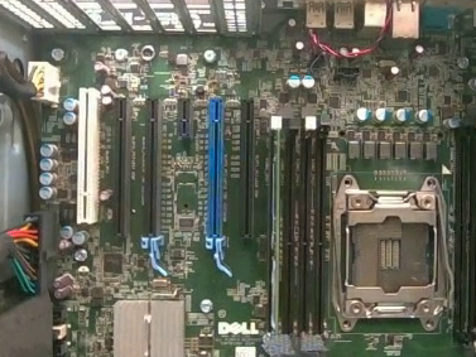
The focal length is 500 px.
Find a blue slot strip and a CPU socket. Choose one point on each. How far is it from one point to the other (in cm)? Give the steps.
Blue slot strip: pixel (215, 241), depth ≈ 32.2 cm
CPU socket: pixel (389, 251), depth ≈ 33.4 cm
Offset across the image ≈ 11.6 cm
Depth offset = 33.4 − 32.2 = 1.2 cm
Straight-line distance = √(offset across the image² + depth offset²) = √(11.6² + 1.2²) = 11.7 cm
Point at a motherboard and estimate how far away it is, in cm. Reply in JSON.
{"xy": [268, 198], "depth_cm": 33.3}
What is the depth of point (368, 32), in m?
0.324
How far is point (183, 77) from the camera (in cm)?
33.4
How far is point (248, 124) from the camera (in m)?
0.328
